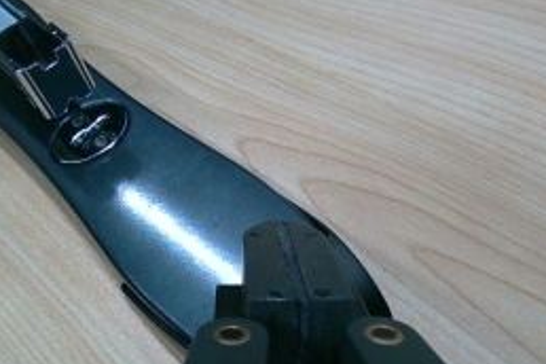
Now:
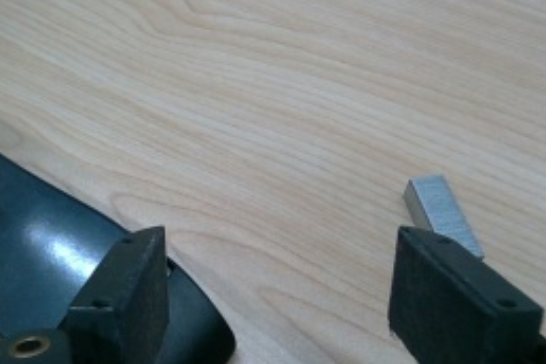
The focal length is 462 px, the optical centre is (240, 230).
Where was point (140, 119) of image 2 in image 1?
[266, 58]
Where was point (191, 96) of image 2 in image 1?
[321, 32]
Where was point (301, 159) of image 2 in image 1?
[456, 102]
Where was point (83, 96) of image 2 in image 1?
[202, 35]
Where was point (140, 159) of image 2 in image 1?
[268, 102]
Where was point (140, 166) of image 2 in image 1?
[268, 108]
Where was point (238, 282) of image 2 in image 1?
[386, 239]
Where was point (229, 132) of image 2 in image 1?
[368, 72]
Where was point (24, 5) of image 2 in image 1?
out of view
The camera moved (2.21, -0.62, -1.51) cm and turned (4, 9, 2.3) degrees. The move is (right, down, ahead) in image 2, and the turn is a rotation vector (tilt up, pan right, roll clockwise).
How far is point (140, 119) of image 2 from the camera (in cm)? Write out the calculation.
In image 1: (266, 58)
Lens distortion: small
Without the rotation = (266, 58) rotated by (-4, -9, -2.3) degrees = (187, 94)
Disparity in x = 187 - 140 = 47 px
Pixels from centre = 187 - 240 = -53 px
Depth = (focal length * move right - pixels from centre * move ahead) / disparity = (462 * 2.21 - (-53) * (-1.51)) / 47 = (1021.02 - 80.03) / 47 = 940.99 / 47 = 20.0 cm
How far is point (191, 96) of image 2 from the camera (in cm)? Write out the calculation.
In image 1: (321, 32)
Lens distortion: small
Without the rotation = (321, 32) rotated by (-4, -9, -2.3) degrees = (239, 70)
Disparity in x = 239 - 191 = 48 px
Pixels from centre = 239 - 240 = -1 px
Depth = (focal length * move right - pixels from centre * move ahead) / disparity = (462 * 2.21 - (-1) * (-1.51)) / 48 = (1021.02 - 1.51) / 48 = 1019.51 / 48 = 21.2 cm
